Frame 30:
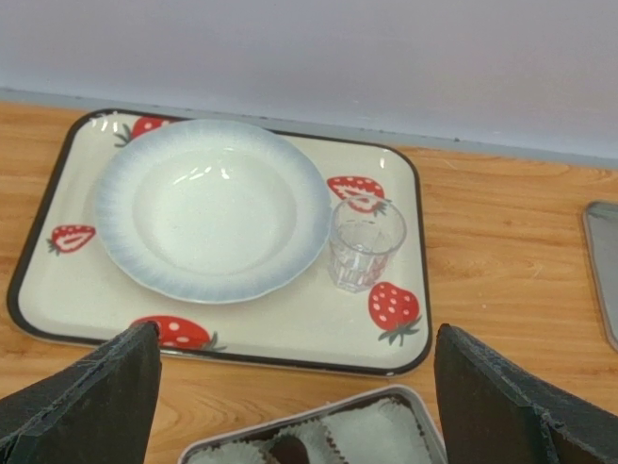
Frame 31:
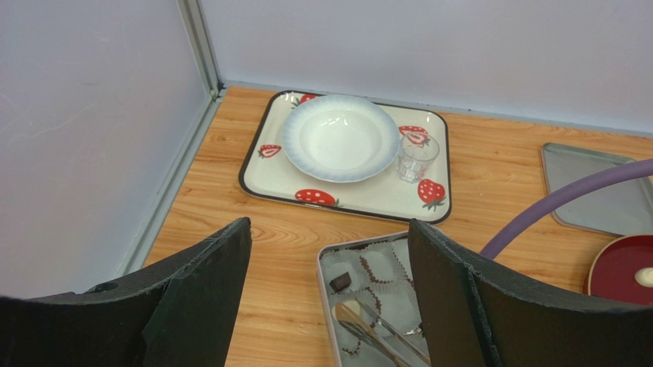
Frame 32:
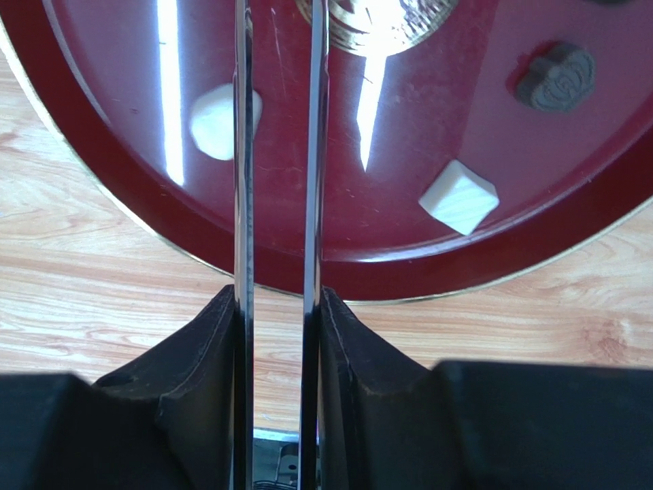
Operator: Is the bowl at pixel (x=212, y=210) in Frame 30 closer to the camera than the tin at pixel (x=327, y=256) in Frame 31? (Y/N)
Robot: N.
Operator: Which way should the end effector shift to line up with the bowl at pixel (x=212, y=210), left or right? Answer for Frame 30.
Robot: Left.
